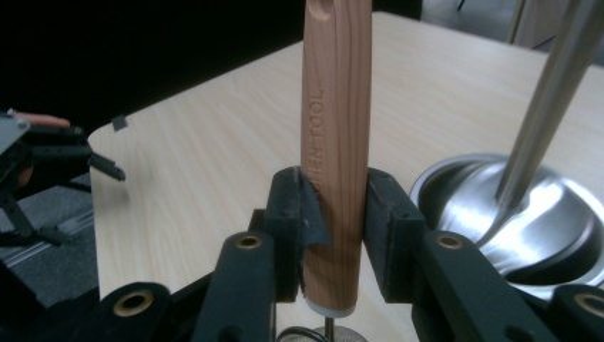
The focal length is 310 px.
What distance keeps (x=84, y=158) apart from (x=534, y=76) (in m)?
0.53

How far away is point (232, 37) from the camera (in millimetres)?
946

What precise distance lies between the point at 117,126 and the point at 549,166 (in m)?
0.56

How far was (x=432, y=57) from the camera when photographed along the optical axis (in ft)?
1.49

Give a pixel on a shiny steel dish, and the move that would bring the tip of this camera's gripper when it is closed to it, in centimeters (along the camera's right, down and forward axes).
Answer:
(456, 193), offset (12.8, 1.3, 16.1)

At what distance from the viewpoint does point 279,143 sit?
37.9 centimetres

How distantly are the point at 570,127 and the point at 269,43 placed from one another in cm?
89.0

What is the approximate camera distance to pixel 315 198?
0.303 feet

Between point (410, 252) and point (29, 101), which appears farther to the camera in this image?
point (29, 101)

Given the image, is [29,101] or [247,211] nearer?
[247,211]

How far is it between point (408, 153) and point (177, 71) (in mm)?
805

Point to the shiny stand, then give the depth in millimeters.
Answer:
(526, 207), 236 millimeters

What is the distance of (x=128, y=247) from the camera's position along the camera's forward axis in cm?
30.7

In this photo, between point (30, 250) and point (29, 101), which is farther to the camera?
point (30, 250)

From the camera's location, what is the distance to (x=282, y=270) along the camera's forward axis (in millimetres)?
80

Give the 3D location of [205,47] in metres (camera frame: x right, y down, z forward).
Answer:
(-0.285, -0.367, 0.921)

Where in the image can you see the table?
(207,134)

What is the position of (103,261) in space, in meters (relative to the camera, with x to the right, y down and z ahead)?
(-0.194, 0.089, 0.302)

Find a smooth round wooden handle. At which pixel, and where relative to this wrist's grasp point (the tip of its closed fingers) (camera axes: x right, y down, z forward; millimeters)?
(335, 143), offset (1, -15, -21)

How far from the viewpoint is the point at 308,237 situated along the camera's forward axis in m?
0.09

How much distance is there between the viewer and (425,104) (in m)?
0.38
